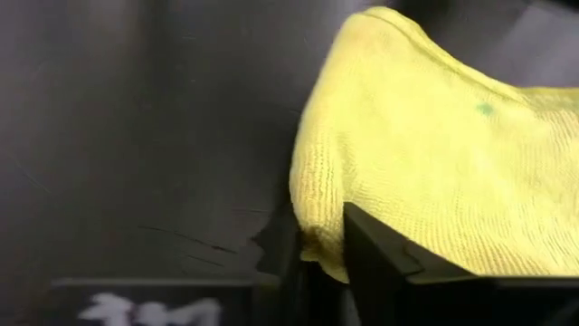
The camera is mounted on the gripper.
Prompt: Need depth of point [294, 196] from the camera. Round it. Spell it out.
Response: Ten centimetres.

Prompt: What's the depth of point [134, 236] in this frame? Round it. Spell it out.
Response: Nine centimetres.

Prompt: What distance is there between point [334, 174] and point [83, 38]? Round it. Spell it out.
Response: Twelve centimetres.

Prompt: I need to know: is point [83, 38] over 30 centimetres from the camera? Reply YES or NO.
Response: NO.

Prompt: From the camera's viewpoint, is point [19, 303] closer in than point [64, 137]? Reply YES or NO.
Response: YES.

